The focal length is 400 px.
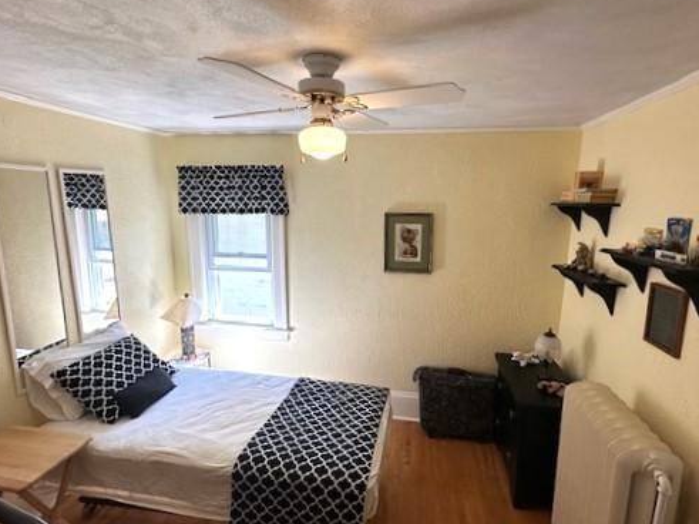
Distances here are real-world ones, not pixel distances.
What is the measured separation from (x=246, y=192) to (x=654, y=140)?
277 centimetres

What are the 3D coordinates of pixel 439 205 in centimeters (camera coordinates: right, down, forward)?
(72, -45, 315)

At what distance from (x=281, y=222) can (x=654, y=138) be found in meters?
2.58

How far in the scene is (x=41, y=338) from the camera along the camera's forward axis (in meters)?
2.47

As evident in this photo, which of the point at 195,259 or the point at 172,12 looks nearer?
the point at 172,12

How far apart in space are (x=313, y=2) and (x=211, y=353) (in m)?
3.30

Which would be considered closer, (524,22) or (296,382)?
(524,22)

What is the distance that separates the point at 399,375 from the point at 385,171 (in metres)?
1.73

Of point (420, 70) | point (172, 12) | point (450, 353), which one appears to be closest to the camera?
point (172, 12)

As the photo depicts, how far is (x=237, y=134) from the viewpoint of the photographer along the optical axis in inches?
133

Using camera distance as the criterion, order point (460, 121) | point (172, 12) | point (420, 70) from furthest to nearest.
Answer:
point (460, 121)
point (420, 70)
point (172, 12)

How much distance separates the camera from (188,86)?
6.48 feet

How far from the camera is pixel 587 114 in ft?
8.12

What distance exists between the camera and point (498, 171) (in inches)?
119

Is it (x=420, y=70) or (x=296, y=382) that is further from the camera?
(x=296, y=382)

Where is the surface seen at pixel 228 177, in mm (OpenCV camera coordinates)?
(-1008, -710, 3393)

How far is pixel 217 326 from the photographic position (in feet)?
12.2

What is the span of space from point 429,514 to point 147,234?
2.95 m

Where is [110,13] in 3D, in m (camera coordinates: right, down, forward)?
(-0.71, -0.74, 1.22)

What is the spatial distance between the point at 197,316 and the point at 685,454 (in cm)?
323

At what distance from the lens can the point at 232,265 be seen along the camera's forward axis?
12.1 feet

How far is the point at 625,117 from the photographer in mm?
2241

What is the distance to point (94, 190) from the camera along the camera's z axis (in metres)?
2.84
